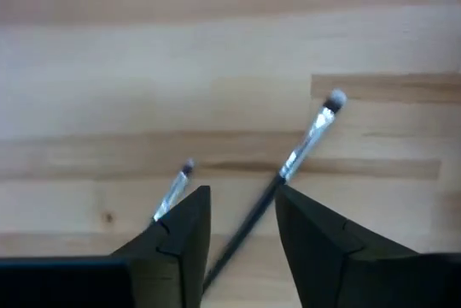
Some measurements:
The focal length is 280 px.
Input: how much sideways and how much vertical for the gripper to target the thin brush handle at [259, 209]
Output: Right: 1.0 centimetres and down: 2.9 centimetres.
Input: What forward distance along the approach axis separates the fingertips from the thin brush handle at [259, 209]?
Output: 3.8 centimetres.
